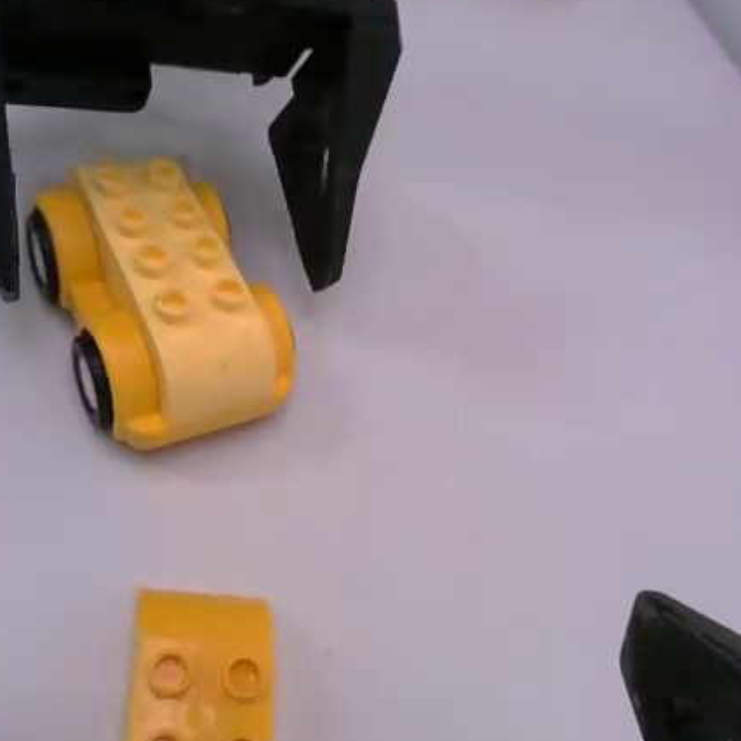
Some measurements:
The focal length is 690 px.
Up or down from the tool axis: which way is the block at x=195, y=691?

Down

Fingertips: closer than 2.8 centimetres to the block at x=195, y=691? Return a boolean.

False

